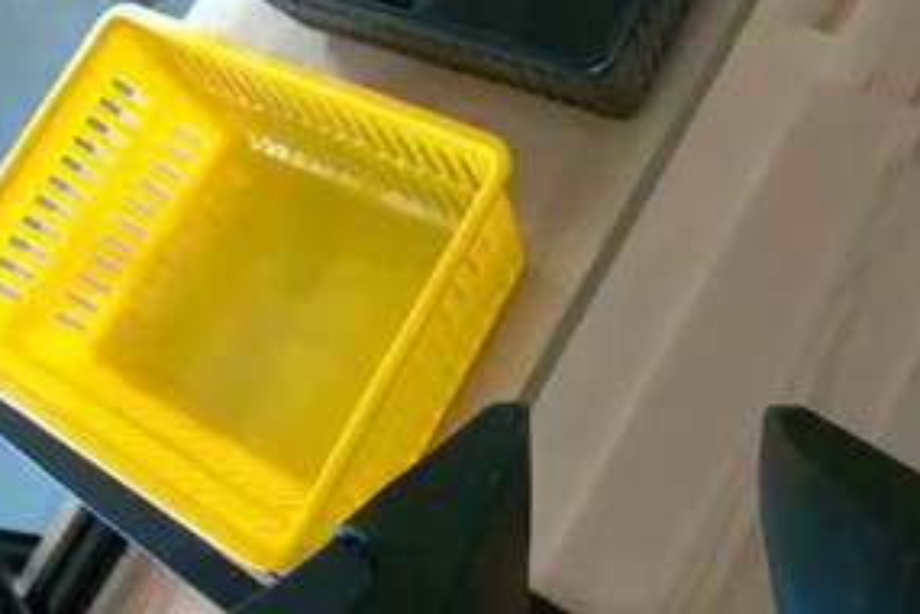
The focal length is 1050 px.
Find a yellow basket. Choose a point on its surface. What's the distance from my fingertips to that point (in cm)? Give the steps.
Where the fingertips would meet: pixel (666, 457), depth ~ 11.0 cm
Yellow basket: pixel (221, 279), depth ~ 34.5 cm
Ahead = object depth - fingertip depth = 34.5 - 11.0 = 23.5 cm
Right of the fingertips ~ -12.5 cm
Down from the fingertips ~ -1.7 cm
Distance = sqrt(ahead**2 + right**2 + down**2) = sqrt(23.5**2 + (-12.5)**2 + (-1.7)**2) = 26.7 cm
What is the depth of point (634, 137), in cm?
30.8
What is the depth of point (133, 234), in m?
0.35
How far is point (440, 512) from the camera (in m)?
0.08
